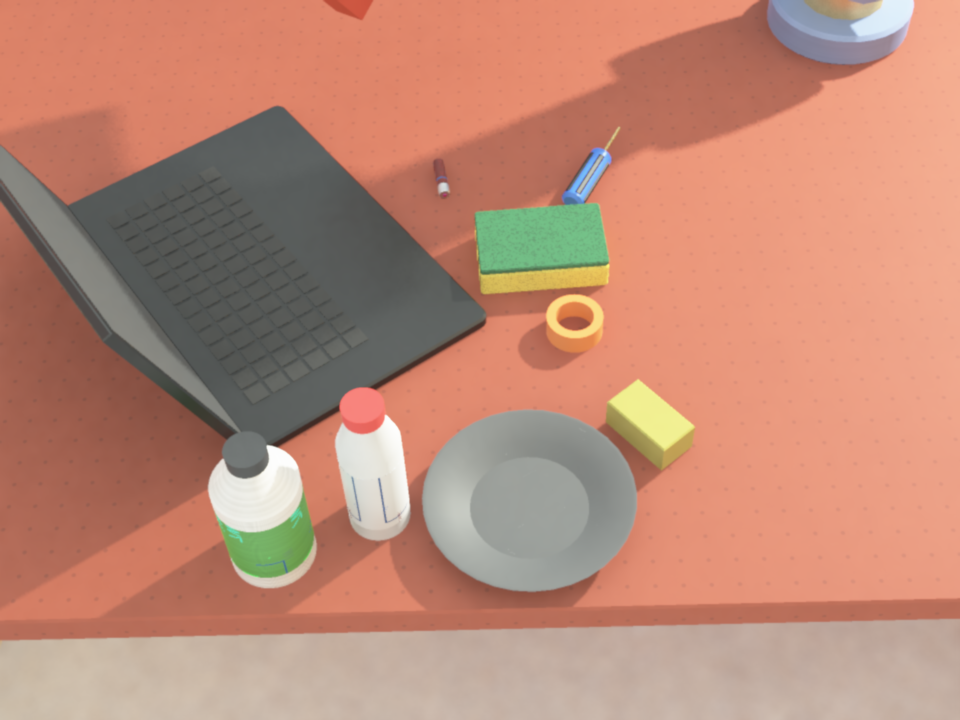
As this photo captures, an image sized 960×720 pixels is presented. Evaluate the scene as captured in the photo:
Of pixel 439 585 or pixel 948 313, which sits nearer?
pixel 439 585

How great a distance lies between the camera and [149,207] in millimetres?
1216

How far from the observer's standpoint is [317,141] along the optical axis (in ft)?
4.157

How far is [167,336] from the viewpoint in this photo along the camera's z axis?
43.90 inches

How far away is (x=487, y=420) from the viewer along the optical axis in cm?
104.9

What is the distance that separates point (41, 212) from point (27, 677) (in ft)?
2.620

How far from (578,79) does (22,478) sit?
651mm

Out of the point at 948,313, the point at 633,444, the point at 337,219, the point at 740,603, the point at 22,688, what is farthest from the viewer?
the point at 22,688

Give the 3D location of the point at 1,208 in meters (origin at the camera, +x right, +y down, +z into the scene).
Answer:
(-0.443, -0.140, 1.239)

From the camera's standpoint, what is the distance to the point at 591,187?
121.2 centimetres

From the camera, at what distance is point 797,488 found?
3.359 feet

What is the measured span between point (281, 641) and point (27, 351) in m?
0.628

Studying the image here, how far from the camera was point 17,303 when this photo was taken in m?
1.165

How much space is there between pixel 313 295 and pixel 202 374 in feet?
0.389

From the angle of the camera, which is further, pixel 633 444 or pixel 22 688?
pixel 22 688

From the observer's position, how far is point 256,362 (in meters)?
1.101

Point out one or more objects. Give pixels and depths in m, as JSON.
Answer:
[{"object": "screwdriver", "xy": [588, 175], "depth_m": 1.212}]

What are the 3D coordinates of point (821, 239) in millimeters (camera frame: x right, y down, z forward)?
(302, -107, 1184)
